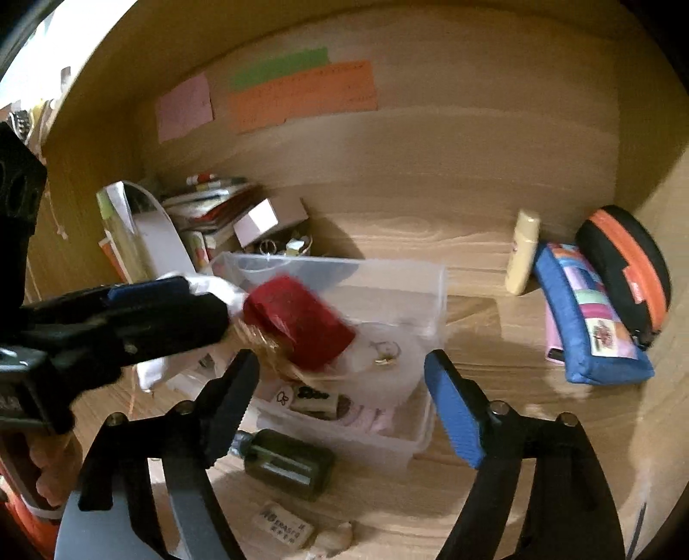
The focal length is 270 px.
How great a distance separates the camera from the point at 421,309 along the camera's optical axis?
0.25 meters

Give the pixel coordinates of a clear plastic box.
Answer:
(435, 280)

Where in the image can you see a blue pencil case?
(590,319)

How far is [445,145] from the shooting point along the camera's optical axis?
250 millimetres

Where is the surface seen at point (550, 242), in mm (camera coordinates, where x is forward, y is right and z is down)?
(243, 251, -53)

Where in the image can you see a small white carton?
(256, 224)

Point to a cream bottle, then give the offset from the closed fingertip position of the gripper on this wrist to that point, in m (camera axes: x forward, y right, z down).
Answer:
(523, 254), offset (0.111, 0.199, -0.071)

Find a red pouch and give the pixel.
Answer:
(297, 323)

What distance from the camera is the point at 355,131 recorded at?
0.27 m

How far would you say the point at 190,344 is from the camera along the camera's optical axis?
0.08m

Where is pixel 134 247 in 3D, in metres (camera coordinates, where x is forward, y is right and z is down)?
(0.325, -0.324, -0.061)

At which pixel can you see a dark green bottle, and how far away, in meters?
(289, 463), 0.140 meters

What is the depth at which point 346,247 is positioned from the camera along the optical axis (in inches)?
14.68

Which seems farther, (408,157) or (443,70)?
(408,157)

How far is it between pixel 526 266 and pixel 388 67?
0.27 metres

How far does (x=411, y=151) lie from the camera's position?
0.882ft

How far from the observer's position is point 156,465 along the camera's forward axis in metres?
0.16

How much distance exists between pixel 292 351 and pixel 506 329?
0.721 feet

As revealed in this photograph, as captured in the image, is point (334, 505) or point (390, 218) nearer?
point (334, 505)

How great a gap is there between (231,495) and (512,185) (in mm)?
410

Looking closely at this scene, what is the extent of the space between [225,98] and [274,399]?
380mm

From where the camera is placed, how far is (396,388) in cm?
16.4

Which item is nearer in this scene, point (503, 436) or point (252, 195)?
point (503, 436)
